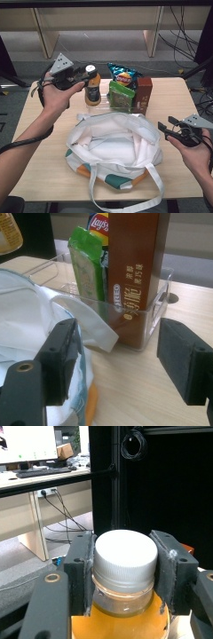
Work out how far the green packet at pixel (87, 266) is from the camera's viewpoint. -> I'd say 264 millimetres.
Work out how far the surface at (155, 276) is from the camera's viewpoint. -> I'd say 244 millimetres.
Work out how far the surface at (170, 390) is from the camera's viewpoint. -> I'd say 249 millimetres.
Work out how far the brown box at pixel (137, 270) is from the camera's viewpoint. -> I'd say 222 millimetres.
Work out how far the surface at (106, 412) is from the camera's viewpoint. -> I'd say 228 millimetres.
